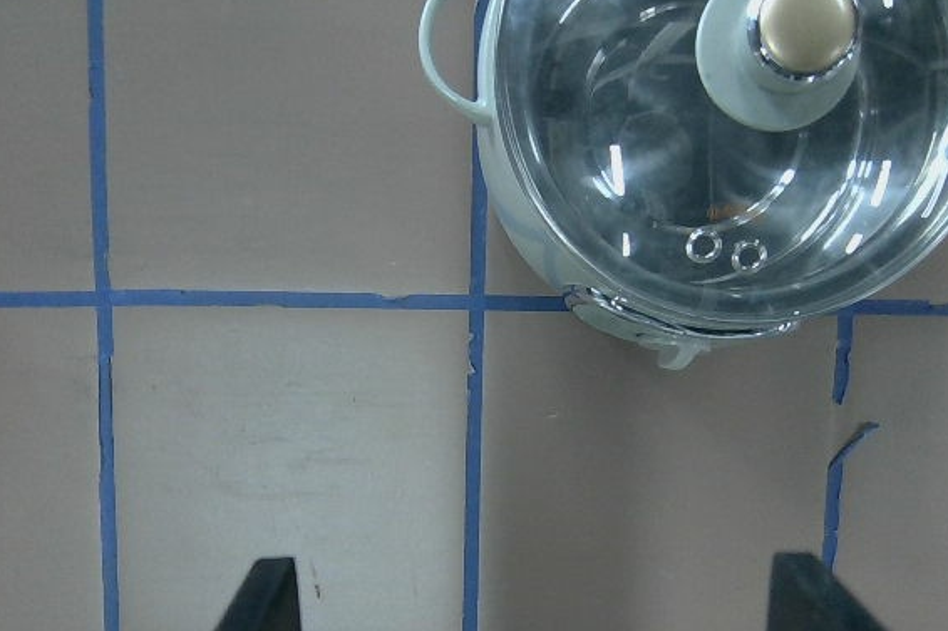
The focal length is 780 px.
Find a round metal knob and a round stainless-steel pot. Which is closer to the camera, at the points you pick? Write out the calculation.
Round metal knob: pixel (803, 29), depth ≈ 29.9 cm
Round stainless-steel pot: pixel (511, 225), depth ≈ 41.7 cm
Compare the depths: 29.9 < 41.7
Answer: round metal knob
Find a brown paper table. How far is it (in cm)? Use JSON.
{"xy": [278, 457], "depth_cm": 51.2}
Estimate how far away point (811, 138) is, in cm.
38.2
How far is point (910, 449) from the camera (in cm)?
51.4
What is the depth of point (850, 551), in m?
0.520
